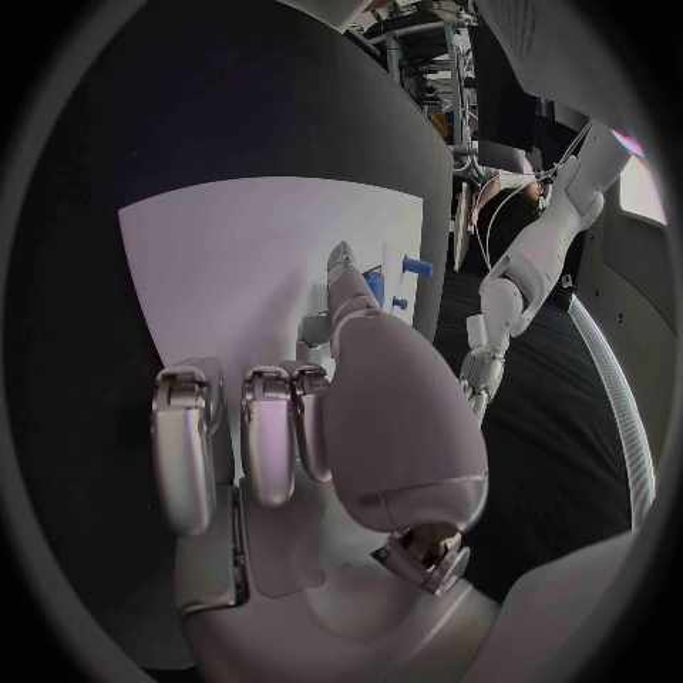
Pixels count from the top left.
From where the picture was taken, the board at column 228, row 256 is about 9.2 cm away.
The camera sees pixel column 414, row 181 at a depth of 26.0 cm.
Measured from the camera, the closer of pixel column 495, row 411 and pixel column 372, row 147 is pixel column 372, row 147.
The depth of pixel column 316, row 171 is 12.1 cm.
